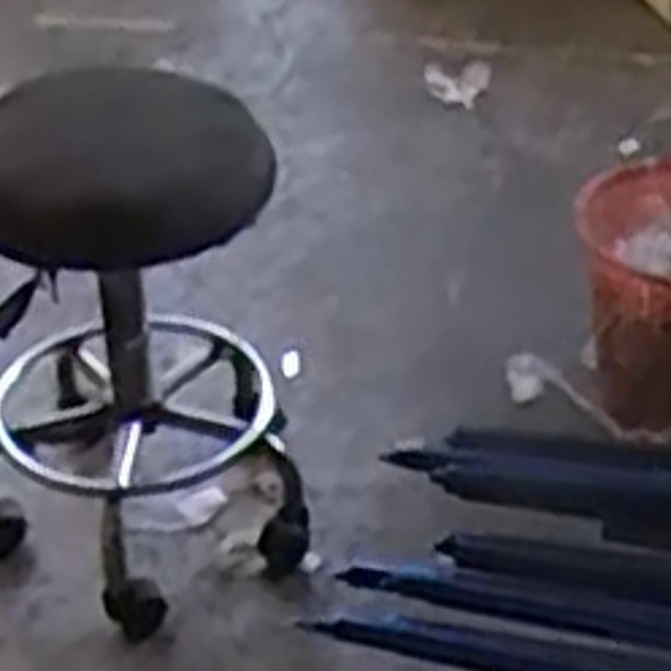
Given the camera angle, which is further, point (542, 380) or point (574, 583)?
point (542, 380)

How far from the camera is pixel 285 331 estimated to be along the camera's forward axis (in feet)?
7.299

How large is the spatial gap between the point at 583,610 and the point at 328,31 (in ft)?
7.085

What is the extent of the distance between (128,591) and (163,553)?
123 mm

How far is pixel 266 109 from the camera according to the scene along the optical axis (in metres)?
2.584

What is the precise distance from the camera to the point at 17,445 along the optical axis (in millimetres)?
1829

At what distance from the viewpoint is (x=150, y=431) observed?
6.044 feet

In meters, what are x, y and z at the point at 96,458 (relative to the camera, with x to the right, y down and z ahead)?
(-0.287, 0.148, 2.022)

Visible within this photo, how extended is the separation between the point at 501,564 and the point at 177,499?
1.137m

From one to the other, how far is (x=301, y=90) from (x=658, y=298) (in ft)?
3.070

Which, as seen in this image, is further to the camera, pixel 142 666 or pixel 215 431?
pixel 215 431

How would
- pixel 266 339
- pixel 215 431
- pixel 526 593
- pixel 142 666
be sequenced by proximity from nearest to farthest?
pixel 526 593, pixel 142 666, pixel 215 431, pixel 266 339

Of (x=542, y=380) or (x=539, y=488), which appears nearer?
(x=539, y=488)

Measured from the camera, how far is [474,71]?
270.5 cm

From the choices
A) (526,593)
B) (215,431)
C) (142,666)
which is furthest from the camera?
(215,431)

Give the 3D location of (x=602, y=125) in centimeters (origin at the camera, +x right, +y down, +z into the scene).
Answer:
(42.5, -33.4, 264.0)

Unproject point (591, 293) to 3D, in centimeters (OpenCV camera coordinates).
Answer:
(31.7, -5.2, 205.3)

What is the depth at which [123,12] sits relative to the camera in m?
2.736

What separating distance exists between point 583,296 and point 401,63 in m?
0.739

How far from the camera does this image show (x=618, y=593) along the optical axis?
737 millimetres

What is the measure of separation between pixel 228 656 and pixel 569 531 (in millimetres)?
1017

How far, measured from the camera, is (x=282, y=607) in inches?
73.56

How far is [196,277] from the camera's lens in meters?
2.193
